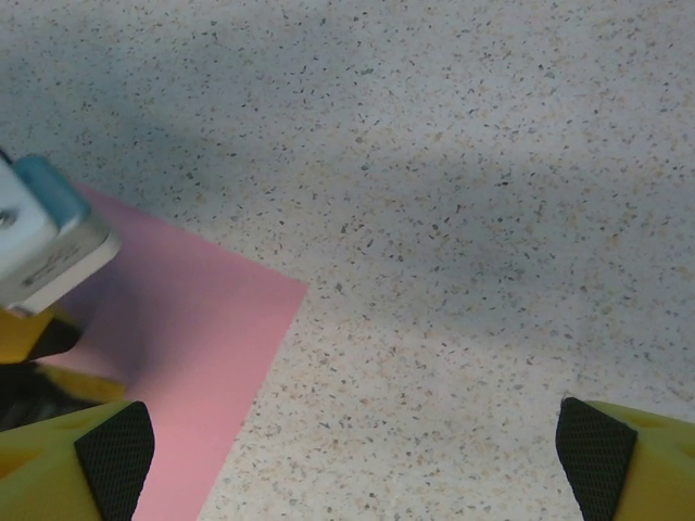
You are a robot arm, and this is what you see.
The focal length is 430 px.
So how far away from us is the spot at (x=339, y=231) in this picture?
A. 21.3 inches
B. 9.0 inches
C. 13.8 inches
D. 5.8 inches
B
Looking at this photo, what's the depth of the spot at (x=302, y=270)?
A. 8.9 inches
B. 5.6 inches
A
How far from the spot at (x=339, y=231) is the spot at (x=151, y=356)?
A. 4.8 inches
B. 6.7 inches
A
Now determine: the spot at (x=286, y=465) or the spot at (x=138, y=258), which is farther from the camera?
A. the spot at (x=286, y=465)
B. the spot at (x=138, y=258)
B
Give me the direct distance from the spot at (x=575, y=89) to the spot at (x=302, y=270).
A. 10.7 inches
B. 7.0 inches
B
